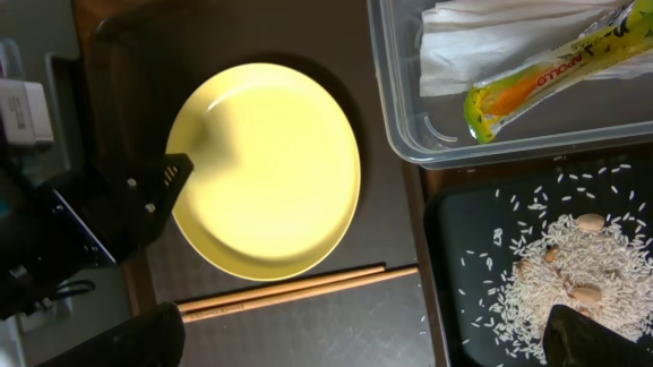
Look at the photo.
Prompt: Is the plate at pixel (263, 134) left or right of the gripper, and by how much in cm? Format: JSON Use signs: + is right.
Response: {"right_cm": -8.7}

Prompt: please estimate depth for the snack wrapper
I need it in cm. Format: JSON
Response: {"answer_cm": 22.7}

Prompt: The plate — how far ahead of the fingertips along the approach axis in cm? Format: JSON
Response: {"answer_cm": 25.0}

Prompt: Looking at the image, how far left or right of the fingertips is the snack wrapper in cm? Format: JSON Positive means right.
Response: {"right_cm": 17.4}

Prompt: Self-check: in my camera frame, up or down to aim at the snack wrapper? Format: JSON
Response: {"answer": "up"}

